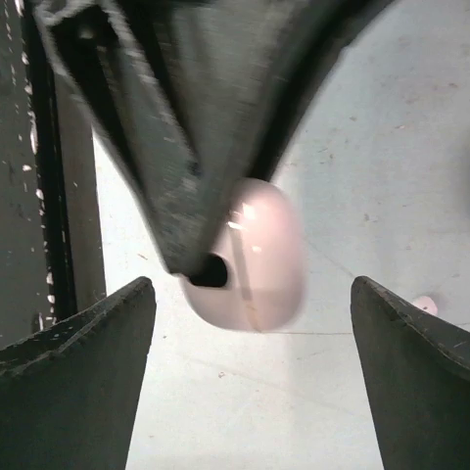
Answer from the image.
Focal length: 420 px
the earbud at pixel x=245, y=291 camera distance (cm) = 13
